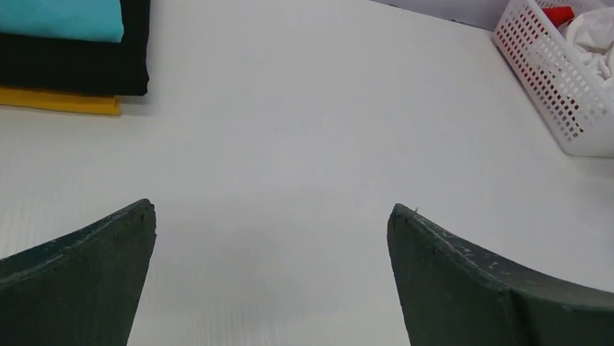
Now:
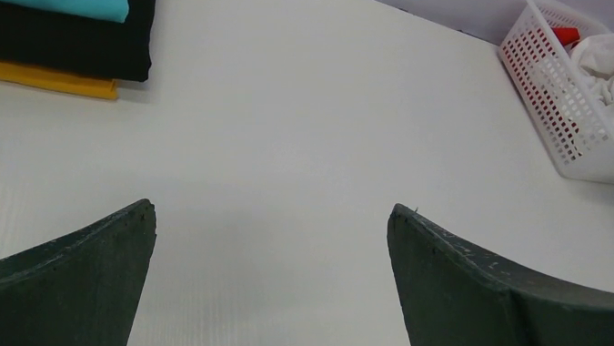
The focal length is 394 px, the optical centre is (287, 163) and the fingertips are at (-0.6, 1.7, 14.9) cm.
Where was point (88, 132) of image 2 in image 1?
[95, 148]
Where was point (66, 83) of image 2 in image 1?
[72, 103]
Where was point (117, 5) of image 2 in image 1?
[113, 26]
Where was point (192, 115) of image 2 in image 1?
[192, 124]
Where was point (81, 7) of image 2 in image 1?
[80, 32]
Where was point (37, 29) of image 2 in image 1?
[41, 56]
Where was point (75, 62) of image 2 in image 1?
[78, 83]
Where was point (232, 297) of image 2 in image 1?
[241, 306]
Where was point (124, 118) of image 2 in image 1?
[127, 133]
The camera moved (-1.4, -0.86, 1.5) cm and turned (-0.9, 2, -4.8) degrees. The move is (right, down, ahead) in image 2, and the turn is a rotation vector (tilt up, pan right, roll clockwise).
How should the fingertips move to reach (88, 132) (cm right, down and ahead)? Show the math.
In image 1: (95, 148)
Lens distortion: small
Corrected for the turn = (95, 148) rotated by (0.9, -2, 4.8) degrees = (80, 125)
Shift in x = 80 - 88 = -8 px, too small to triangulate
Depth ~ 32.0 cm
Right of the camera ~ -16.3 cm
Down from the camera ~ -2.6 cm
Offset = (right, down, depth) - fingertips = (-16.3, -2.6, 32.0) - (-0.6, 1.7, 14.9) = (-15.7, -4.3, 17.1) cm
Between the fingers? no
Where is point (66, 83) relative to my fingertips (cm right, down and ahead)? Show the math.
In image 1: (72, 103)
Lens distortion: small
Corrected for the turn = (72, 103) rotated by (0.9, -2, 4.8) degrees = (59, 77)
Shift in x = 59 - 66 = -7 px, too small to triangulate
Depth ~ 32.1 cm
Right of the camera = (x - centre x) * depth / focal length = (66 - 287) * 32.1 / 394 = -18.0 cm
Down from the camera = (y - centre y) * depth / focal length = (83 - 163) * 32.1 / 394 = -6.5 cm
Offset = (right, down, depth) - fingertips = (-18.0, -6.5, 32.1) - (-0.6, 1.7, 14.9) = (-17.4, -8.2, 17.2) cm
Between the fingers? no
